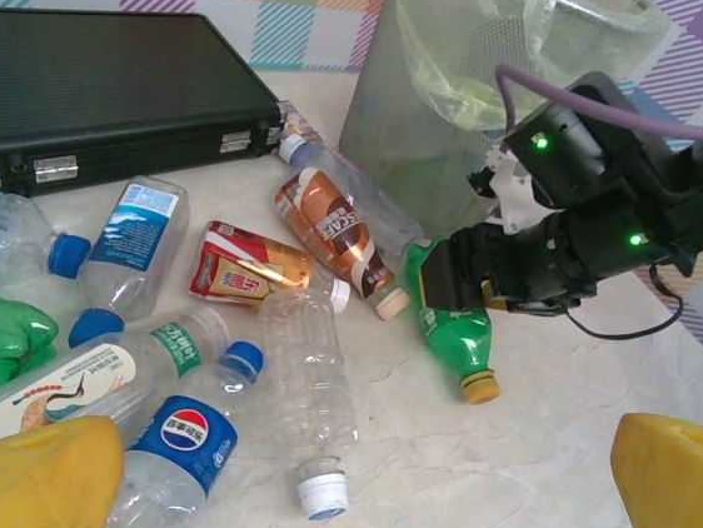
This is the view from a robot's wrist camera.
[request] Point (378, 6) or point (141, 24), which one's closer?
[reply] point (141, 24)
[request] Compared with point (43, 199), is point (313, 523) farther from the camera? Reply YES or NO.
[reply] NO
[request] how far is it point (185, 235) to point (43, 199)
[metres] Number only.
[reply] 0.12
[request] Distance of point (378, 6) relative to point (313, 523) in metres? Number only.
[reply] 0.71
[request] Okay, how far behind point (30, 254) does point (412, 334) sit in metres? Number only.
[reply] 0.12
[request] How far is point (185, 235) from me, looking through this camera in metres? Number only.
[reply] 0.46
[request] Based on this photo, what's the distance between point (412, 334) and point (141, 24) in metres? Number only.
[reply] 0.45
